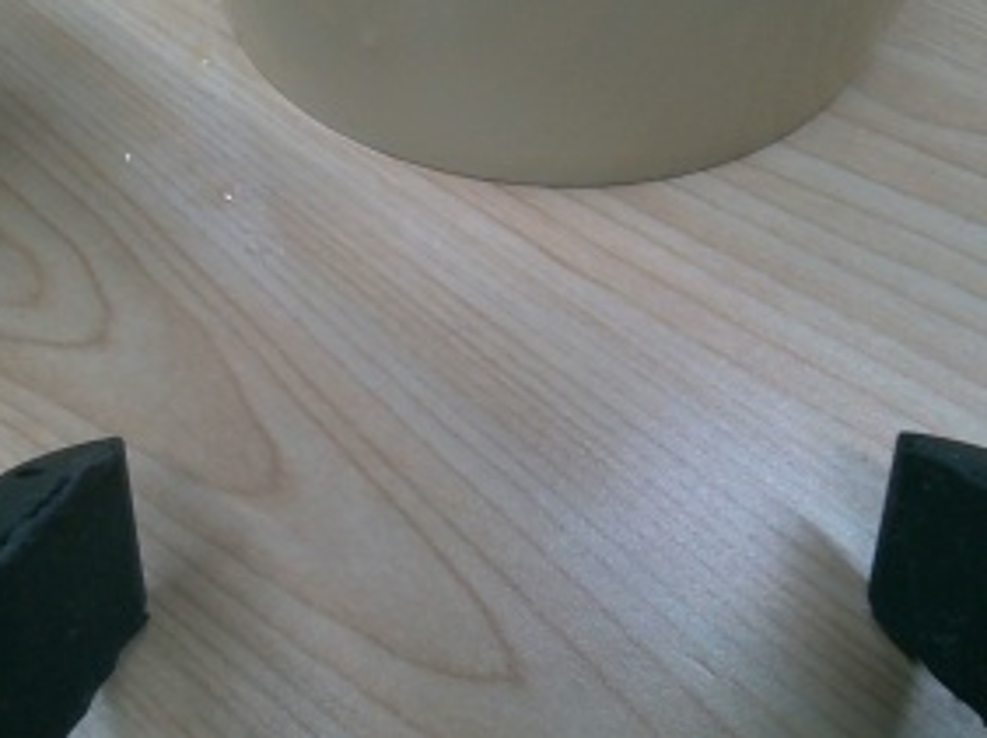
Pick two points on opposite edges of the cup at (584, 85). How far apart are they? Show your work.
Actual size ~ 9.7 cm
Edge pixels: (278, 85), (841, 85)
Size in pixels = 841 - 278 = 563 px
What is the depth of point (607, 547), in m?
0.099
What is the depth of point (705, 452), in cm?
10.5
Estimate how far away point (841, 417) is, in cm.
10.8
